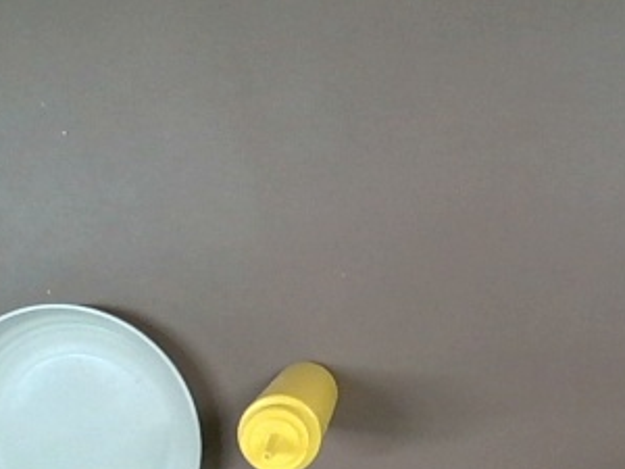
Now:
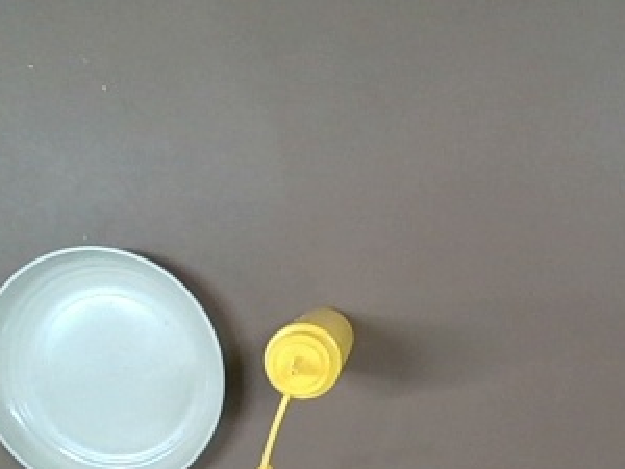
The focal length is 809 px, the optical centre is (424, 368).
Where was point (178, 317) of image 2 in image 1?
[149, 375]
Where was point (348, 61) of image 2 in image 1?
[324, 99]
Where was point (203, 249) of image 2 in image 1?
[174, 301]
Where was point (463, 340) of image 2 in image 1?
[454, 393]
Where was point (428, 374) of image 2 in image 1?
[417, 429]
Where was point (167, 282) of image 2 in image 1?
[136, 339]
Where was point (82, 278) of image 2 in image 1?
[46, 336]
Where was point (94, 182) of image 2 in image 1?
[56, 233]
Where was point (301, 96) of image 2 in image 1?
[274, 138]
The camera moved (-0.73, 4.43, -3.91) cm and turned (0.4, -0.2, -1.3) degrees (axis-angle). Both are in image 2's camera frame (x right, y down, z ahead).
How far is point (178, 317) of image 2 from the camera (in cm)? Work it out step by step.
Match in image 1: (149, 375)
Lens distortion: small
Corrected for the turn = (149, 375) rotated by (-0.4, 0.2, 1.3) degrees = (152, 374)
Disparity in y = 374 − 317 = 57 px
Pixels from centre = 374 − 368 = 6 px
Depth = (focal length × move down − pixels from centre × move ahead) / disparity = (809 × 4.43 − 6 × (-3.91)) / 57 = (3583.87 − (-23.46)) / 57 = 3607.33 / 57 = 63.3 cm
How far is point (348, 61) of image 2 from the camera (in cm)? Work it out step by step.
Match in image 1: (324, 99)
Lens distortion: small
Corrected for the turn = (324, 99) rotated by (-0.4, 0.2, 1.3) degrees = (333, 103)
Disparity in y = 103 − 61 = 42 px
Pixels from centre = 103 − 368 = -265 px
Depth = (focal length × move down − pixels from centre × move ahead) / disparity = (809 × 4.43 − (-265) × (-3.91)) / 42 = (3583.87 − 1036.15) / 42 = 2547.72 / 42 = 60.7 cm
